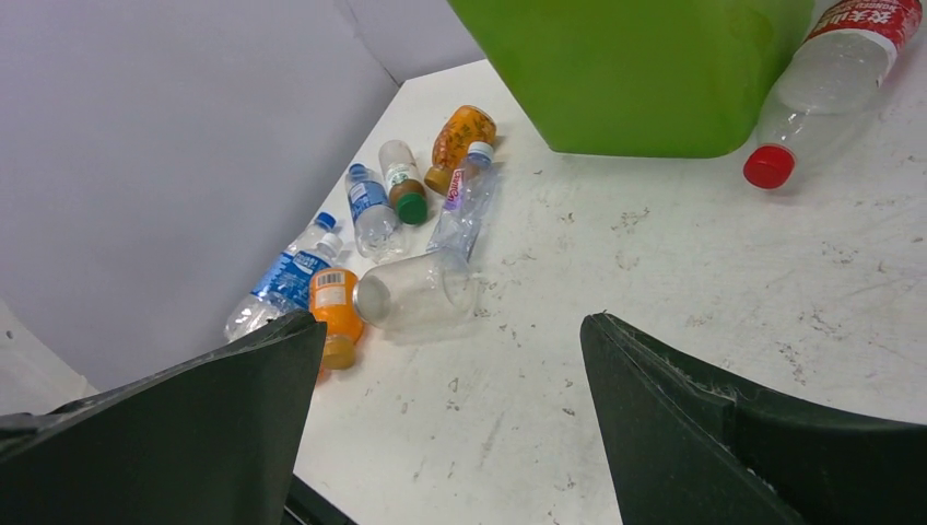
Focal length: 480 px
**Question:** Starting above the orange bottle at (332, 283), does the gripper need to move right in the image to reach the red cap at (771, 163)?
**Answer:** yes

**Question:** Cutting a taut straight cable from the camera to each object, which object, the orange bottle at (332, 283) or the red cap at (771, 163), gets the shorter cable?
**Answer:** the red cap

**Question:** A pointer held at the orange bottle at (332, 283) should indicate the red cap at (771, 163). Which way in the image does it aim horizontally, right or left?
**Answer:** right

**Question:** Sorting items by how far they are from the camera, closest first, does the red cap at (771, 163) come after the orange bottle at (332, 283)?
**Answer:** no

